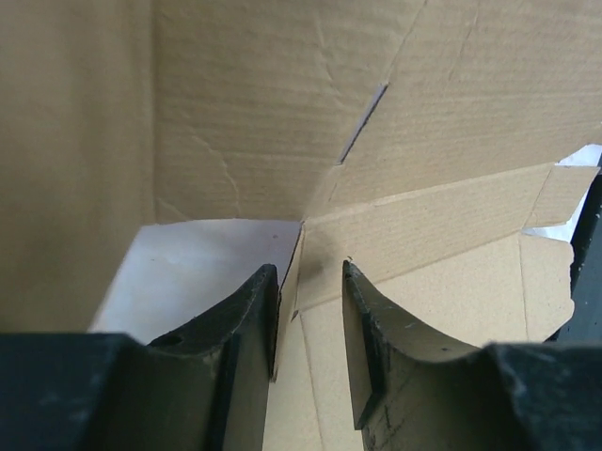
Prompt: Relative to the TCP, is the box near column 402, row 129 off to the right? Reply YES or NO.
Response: YES

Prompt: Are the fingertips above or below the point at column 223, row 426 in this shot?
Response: Above

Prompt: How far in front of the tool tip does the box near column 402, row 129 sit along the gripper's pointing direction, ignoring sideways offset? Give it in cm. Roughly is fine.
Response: About 3 cm

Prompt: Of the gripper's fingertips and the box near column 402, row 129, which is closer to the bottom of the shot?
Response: The gripper's fingertips

